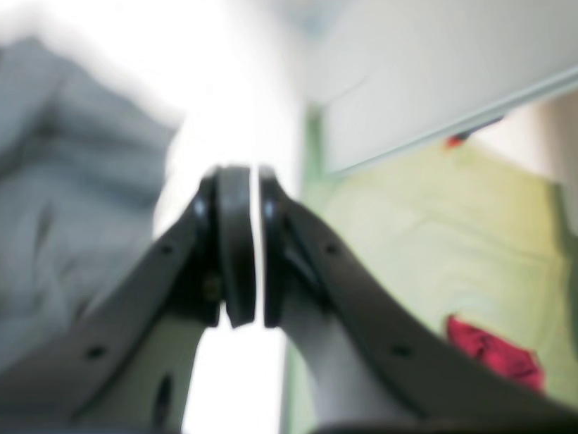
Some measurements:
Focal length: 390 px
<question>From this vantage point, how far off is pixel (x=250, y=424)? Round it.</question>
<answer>36 centimeters</answer>
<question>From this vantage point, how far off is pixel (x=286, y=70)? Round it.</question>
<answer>49 centimeters</answer>
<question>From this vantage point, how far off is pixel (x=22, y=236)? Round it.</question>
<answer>27 centimeters</answer>
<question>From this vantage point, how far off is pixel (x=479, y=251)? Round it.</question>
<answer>71 centimeters</answer>
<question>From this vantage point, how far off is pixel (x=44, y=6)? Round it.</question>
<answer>31 centimeters</answer>
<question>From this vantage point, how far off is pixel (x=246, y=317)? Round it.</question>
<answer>10 centimeters</answer>
